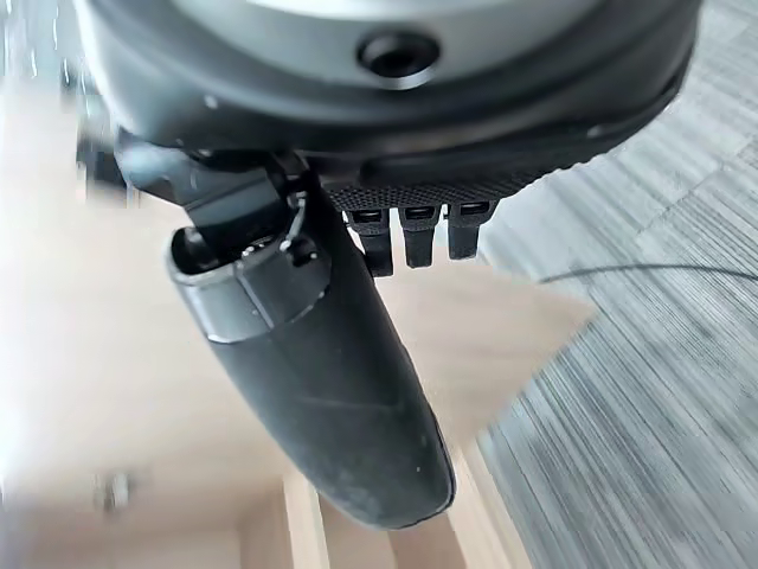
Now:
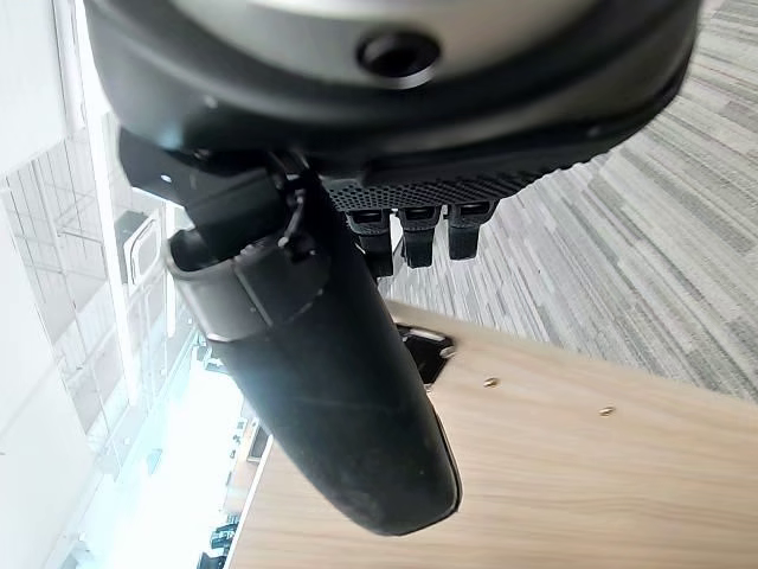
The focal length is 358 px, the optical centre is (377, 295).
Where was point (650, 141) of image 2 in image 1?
hidden
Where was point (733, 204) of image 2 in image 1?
hidden
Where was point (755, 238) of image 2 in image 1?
hidden
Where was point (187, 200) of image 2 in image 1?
on the gripper
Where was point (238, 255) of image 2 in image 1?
on the gripper
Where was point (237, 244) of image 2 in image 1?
on the gripper
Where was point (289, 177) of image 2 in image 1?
on the gripper
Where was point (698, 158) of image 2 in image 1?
hidden
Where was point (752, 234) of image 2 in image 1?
hidden
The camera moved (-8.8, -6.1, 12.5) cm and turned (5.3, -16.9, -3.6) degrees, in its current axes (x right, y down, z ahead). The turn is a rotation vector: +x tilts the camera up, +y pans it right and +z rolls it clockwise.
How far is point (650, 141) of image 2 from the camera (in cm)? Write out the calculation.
Match in image 1: hidden, so can't triangulate
Estimated depth ~ 97.1 cm
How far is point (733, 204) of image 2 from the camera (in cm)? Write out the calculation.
Match in image 1: hidden, so can't triangulate
Estimated depth ~ 73.5 cm
